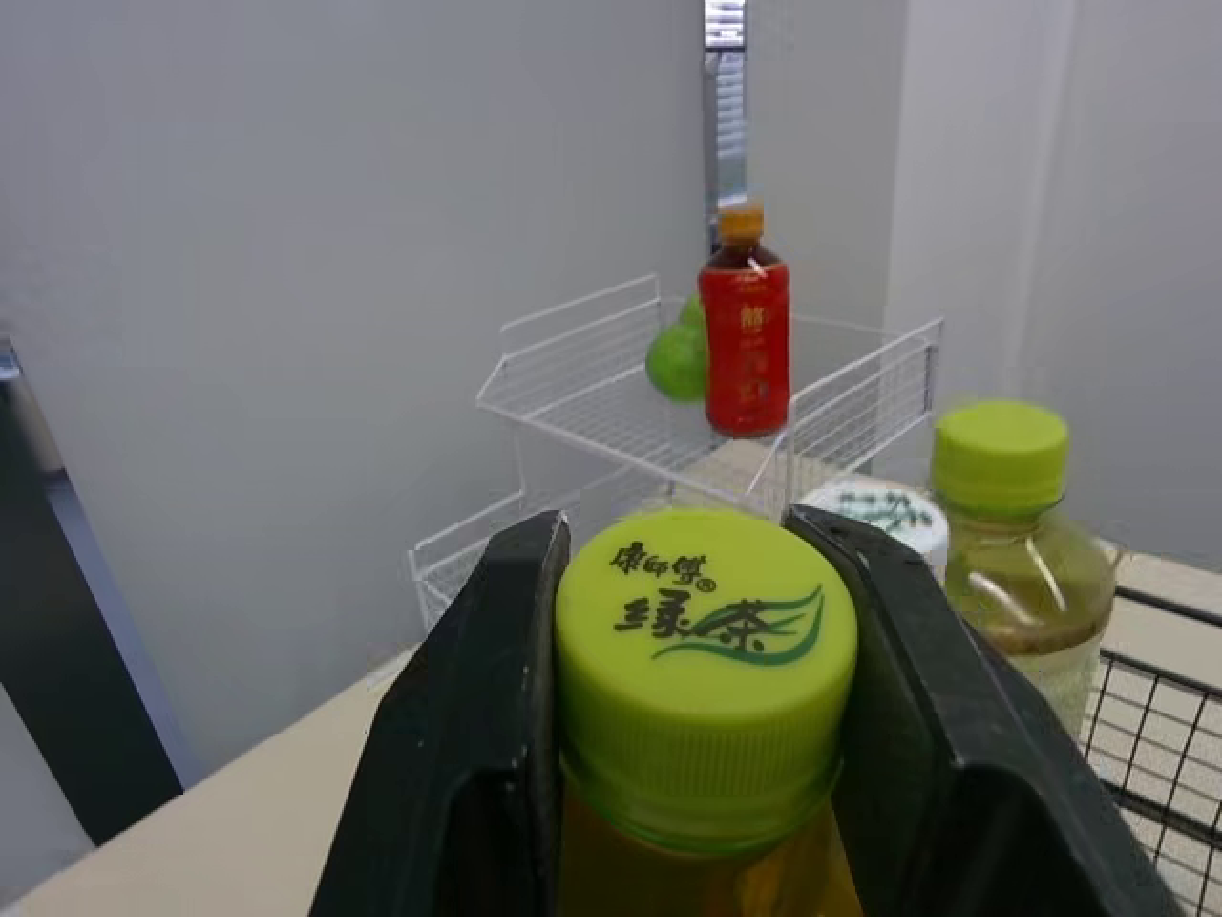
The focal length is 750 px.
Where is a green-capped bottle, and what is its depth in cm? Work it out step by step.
Pixel: (707, 629)
Endpoints: (560, 714), (841, 712)
Span in pixels = sqrt((841 - 560)^2 + (714 - 712)^2) = 281 px
Physical span ≈ 2.7 cm
Depth = focal length * physical span / span in pixels = 750 * 2.7 / 281 = 7.2 cm
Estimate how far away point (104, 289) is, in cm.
51.6
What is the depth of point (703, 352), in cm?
55.8
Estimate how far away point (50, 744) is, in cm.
54.2
